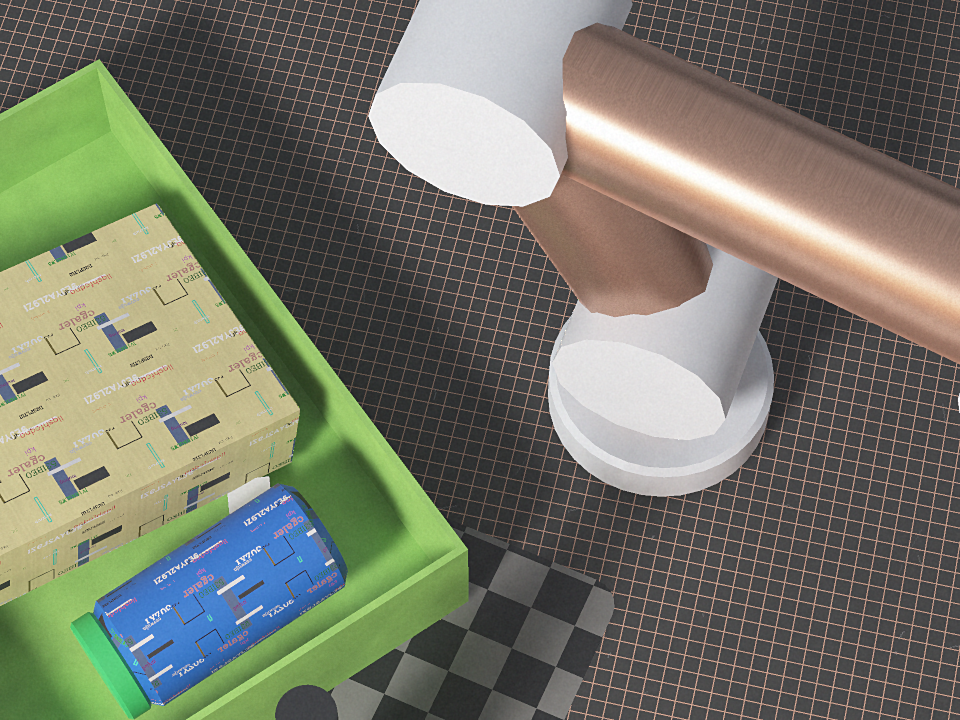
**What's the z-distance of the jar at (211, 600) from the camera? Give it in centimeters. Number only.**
148

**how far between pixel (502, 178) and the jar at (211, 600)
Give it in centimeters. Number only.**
30

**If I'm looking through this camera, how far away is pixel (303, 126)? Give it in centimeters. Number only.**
171

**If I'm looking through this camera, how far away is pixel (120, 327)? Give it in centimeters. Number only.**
155

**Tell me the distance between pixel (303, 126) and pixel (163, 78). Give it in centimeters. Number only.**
10

